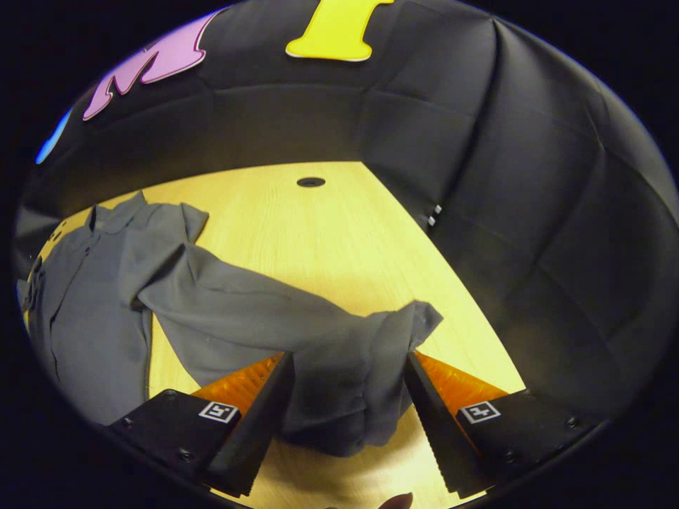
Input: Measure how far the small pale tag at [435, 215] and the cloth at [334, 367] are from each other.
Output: 55.0 cm
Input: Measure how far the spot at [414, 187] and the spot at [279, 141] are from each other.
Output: 35.8 cm
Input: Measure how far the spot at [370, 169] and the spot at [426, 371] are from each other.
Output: 54.0 cm
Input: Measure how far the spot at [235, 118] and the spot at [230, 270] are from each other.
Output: 38.4 cm
